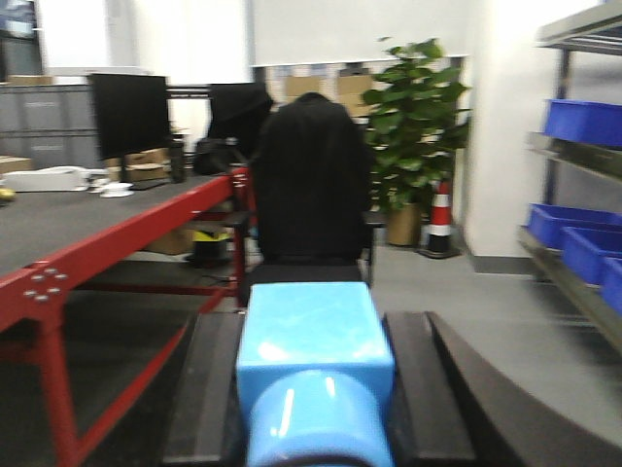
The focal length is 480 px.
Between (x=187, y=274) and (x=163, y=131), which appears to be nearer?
(x=163, y=131)

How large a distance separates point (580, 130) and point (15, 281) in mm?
1940

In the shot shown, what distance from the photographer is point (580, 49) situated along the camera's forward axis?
2.283 m

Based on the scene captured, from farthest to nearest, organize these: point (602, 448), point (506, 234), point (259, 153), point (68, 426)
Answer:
point (506, 234), point (259, 153), point (68, 426), point (602, 448)

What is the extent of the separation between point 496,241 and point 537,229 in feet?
1.209

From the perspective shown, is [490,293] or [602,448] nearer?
[602,448]

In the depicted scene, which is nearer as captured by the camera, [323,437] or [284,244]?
[323,437]

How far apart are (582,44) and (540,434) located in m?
2.584

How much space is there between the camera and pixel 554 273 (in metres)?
2.084

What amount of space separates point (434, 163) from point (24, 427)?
2.451 meters

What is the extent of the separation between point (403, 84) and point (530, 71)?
0.800m

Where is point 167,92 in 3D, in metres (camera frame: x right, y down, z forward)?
(-0.651, -0.569, 2.211)

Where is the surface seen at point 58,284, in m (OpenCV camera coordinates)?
(-0.622, 0.164, 1.206)

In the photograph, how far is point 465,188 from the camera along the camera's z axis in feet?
10.280

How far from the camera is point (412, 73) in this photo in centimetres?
305.5

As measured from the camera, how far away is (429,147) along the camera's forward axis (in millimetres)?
3104

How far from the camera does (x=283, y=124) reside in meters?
2.037

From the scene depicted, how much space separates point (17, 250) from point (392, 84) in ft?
8.015

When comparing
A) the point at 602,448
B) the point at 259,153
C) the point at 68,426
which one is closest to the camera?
the point at 602,448

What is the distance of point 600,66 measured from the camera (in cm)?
238.3

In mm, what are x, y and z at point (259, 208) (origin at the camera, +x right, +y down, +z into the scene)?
(-217, -40, 2051)

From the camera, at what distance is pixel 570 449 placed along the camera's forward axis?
0.064 m

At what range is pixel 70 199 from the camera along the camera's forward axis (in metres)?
1.838
